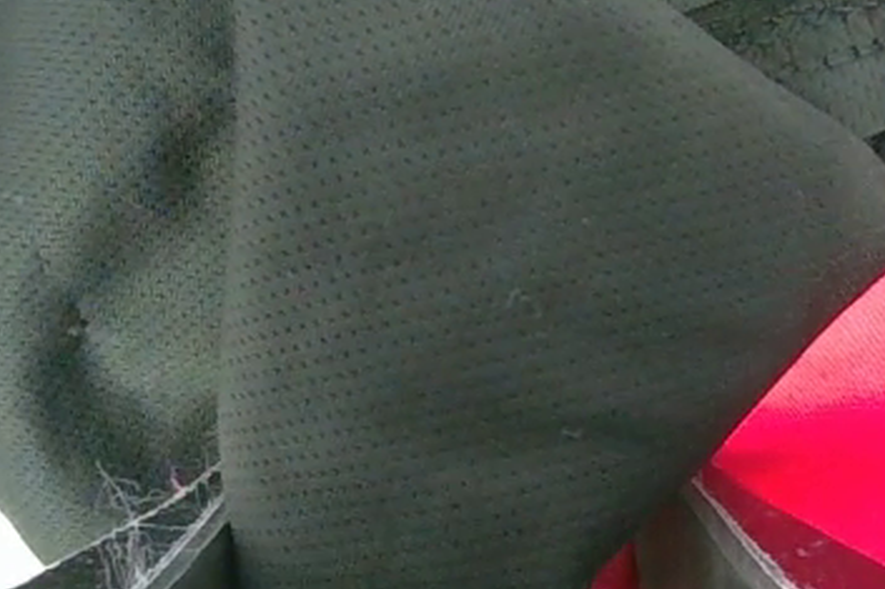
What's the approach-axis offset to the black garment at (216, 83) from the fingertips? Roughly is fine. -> 2 centimeters
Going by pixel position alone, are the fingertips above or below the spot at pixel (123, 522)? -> Above
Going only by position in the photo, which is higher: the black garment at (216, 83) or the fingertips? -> The black garment at (216, 83)
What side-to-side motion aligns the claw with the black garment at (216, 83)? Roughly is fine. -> Left: 3 centimeters
